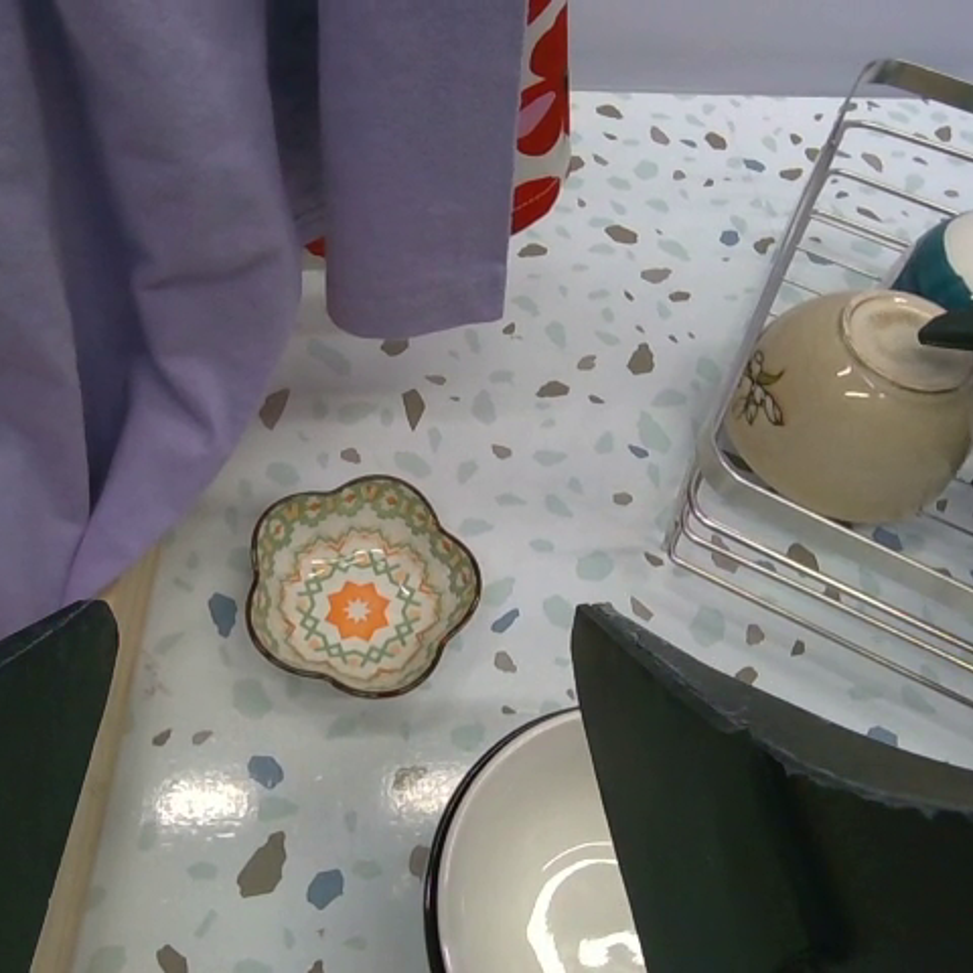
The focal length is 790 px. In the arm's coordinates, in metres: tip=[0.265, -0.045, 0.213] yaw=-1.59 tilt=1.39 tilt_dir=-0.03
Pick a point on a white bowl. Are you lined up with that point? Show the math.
White bowl: at (524, 892)
Going straight down, the gripper lands at: (345, 813)
Offset right in the picture ≈ 0.058 m
Offset up in the picture ≈ -0.035 m
Picture right, in the arm's axes = (cos(yaw), sin(yaw)) = (cos(-1.59), sin(-1.59)) = (-0.019, -1.000)
Picture up, in the arm's axes = (-sin(yaw), cos(yaw)) = (1.000, -0.019)
Move = offset right × picture right + offset up × picture up = 0.058 × (-0.019, -1.000) + (-0.035) × (1.000, -0.019) = (-0.036, -0.057) m
Goal = tip + move = (0.265, -0.045) + (-0.036, -0.057) = (0.229, -0.102) m
Length of the move = √((-0.036)² + (-0.057)²) = 0.067 m
Lined up (within 0.02 m)? 0.067 ≥ 0.02, so no
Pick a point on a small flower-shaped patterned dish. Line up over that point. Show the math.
Small flower-shaped patterned dish: at (361, 588)
Going straight down, the gripper lands at: (345, 813)
Offset right in the picture ≈ 0.005 m
Offset up in the picture ≈ 0.096 m
Picture right, in the arm's axes = (cos(yaw), sin(yaw)) = (cos(-1.59), sin(-1.59)) = (-0.019, -1.000)
Picture up, in the arm's axes = (-sin(yaw), cos(yaw)) = (1.000, -0.019)
Move = offset right × picture right + offset up × picture up = 0.005 × (-0.019, -1.000) + 0.096 × (1.000, -0.019) = (0.096, -0.007) m
Goal = tip + move = (0.265, -0.045) + (0.096, -0.007) = (0.361, -0.052) m
Length of the move = √(0.096² + (-0.007)²) = 0.096 m
Lined up to begin with (within 0.02 m)? 0.096 ≥ 0.02, so no
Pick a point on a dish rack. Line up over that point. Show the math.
Dish rack: at (921, 596)
Going straight down, the gripper lands at: (345, 813)
Offset right in the picture ≈ 0.280 m
Offset up in the picture ≈ 0.098 m
Picture right, in the arm's axes = (cos(yaw), sin(yaw)) = (cos(-1.59), sin(-1.59)) = (-0.019, -1.000)
Picture up, in the arm's axes = (-sin(yaw), cos(yaw)) = (1.000, -0.019)
Move = offset right × picture right + offset up × picture up = 0.280 × (-0.019, -1.000) + 0.098 × (1.000, -0.019) = (0.093, -0.282) m
Goal = tip + move = (0.265, -0.045) + (0.093, -0.282) = (0.358, -0.327) m
Length of the move = √(0.093² + (-0.282)²) = 0.297 m
Lined up to begin with (within 0.02 m)? 0.297 ≥ 0.02, so no
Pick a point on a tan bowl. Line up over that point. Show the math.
Tan bowl: at (856, 420)
Going straight down, the gripper lands at: (345, 813)
Offset right in the picture ≈ 0.218 m
Offset up in the picture ≈ 0.146 m
Picture right, in the arm's axes = (cos(yaw), sin(yaw)) = (cos(-1.59), sin(-1.59)) = (-0.019, -1.000)
Picture up, in the arm's axes = (-sin(yaw), cos(yaw)) = (1.000, -0.019)
Move = offset right × picture right + offset up × picture up = 0.218 × (-0.019, -1.000) + 0.146 × (1.000, -0.019) = (0.142, -0.221) m
Goal = tip + move = (0.265, -0.045) + (0.142, -0.221) = (0.407, -0.266) m
Length of the move = √(0.142² + (-0.221)²) = 0.263 m
Lined up to begin with (within 0.02 m)? 0.263 ≥ 0.02, so no
